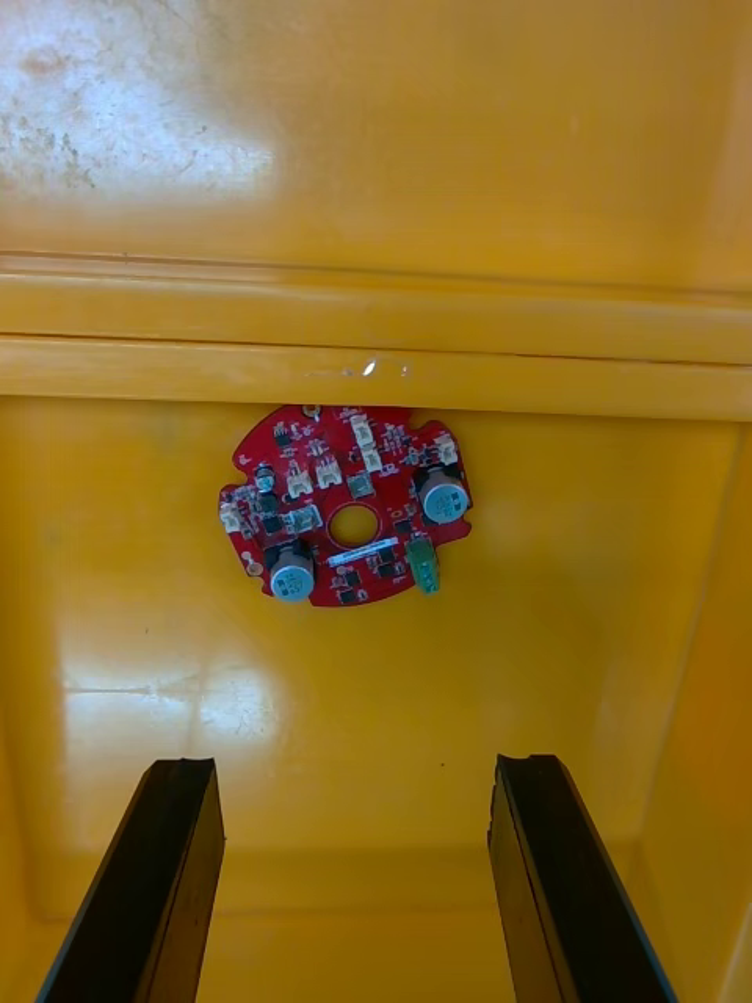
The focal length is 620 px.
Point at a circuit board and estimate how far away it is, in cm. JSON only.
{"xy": [296, 472], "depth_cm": 22.1}
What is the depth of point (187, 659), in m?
0.257
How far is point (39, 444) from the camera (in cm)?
22.4
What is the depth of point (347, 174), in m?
0.204
